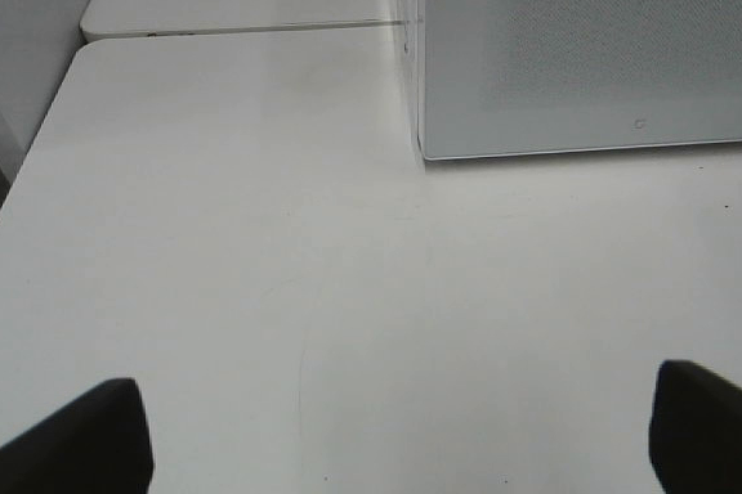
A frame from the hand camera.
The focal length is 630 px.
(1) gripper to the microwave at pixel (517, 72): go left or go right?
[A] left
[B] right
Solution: [B] right
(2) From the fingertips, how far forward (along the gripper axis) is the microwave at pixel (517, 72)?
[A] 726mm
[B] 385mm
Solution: [B] 385mm
